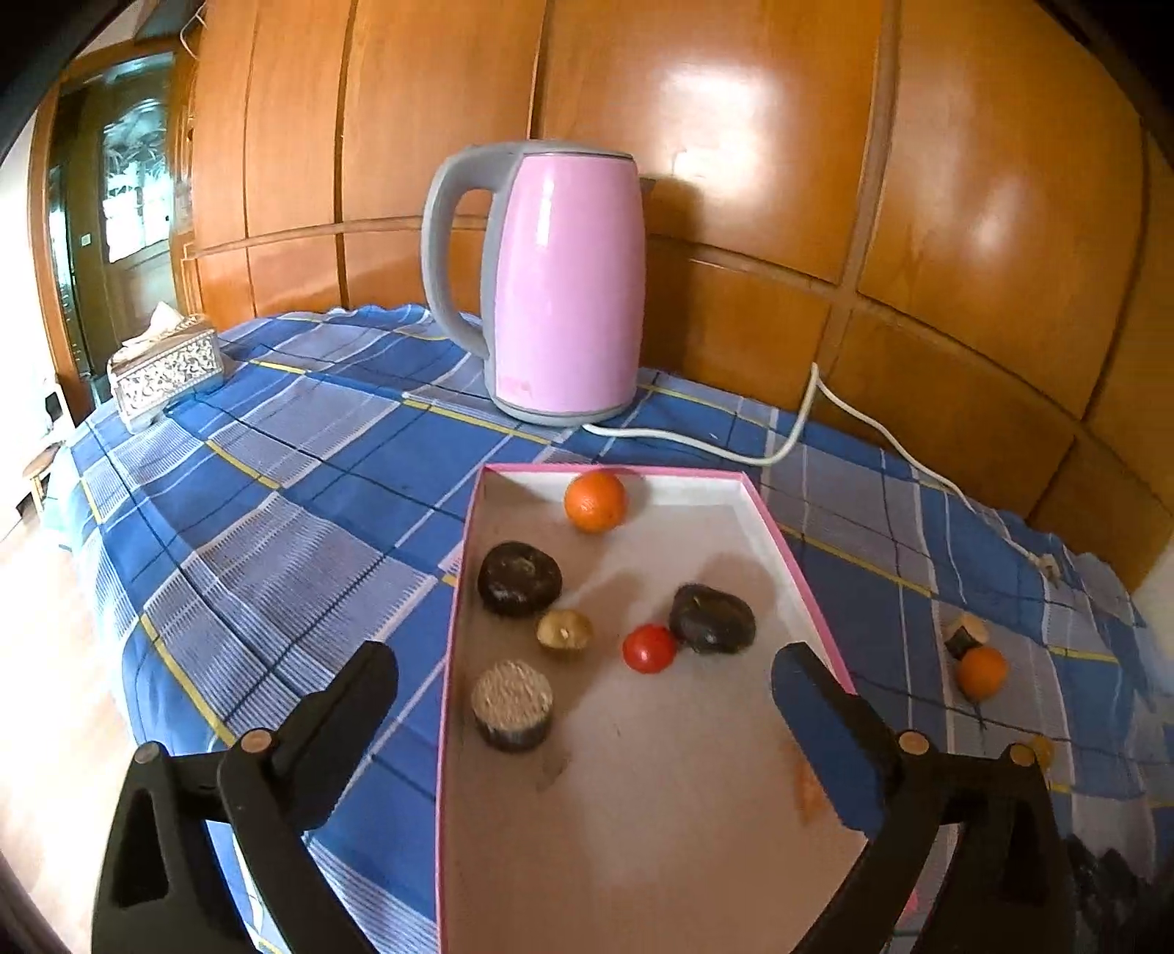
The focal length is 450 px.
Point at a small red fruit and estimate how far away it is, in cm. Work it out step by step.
Pixel: (650, 648)
Edges: (628, 667), (671, 632)
Size in the image = √((671 − 628)² + (667 − 632)²) = 55 px
Physical size ≈ 2.6 cm
Depth = focal length × physical size / size in the image = 450 × 2.6 / 55 = 21.3 cm
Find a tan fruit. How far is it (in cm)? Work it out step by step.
Pixel: (563, 630)
Edges: (536, 630), (591, 630)
Size in the image = 591 − 536 = 55 px
Physical size ≈ 2.7 cm
Depth = focal length × physical size / size in the image = 450 × 2.7 / 55 = 22.1 cm
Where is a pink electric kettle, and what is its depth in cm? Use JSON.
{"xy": [566, 287], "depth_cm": 31.9}
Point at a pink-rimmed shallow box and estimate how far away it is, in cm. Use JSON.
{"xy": [786, 563], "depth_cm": 25.0}
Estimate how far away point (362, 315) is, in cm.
63.3
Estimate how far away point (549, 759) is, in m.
0.18
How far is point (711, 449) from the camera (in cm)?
38.3
